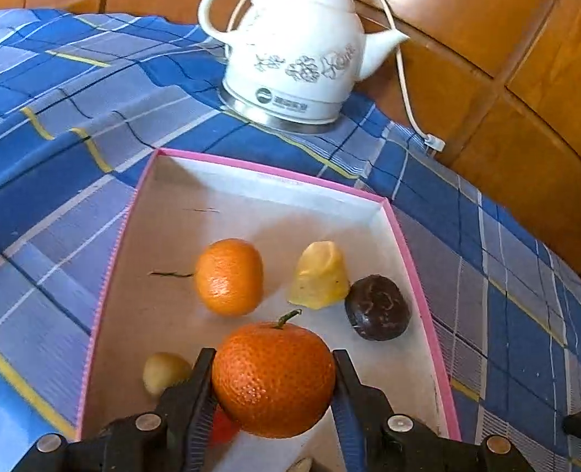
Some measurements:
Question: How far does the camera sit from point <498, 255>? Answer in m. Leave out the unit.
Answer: 0.374

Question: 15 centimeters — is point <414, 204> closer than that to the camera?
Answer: No

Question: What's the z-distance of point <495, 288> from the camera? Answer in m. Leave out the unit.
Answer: 0.324

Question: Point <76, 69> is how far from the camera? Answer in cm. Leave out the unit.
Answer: 34.2

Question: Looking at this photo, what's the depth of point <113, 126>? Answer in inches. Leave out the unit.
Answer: 10.1

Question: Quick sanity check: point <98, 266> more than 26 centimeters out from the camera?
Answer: No

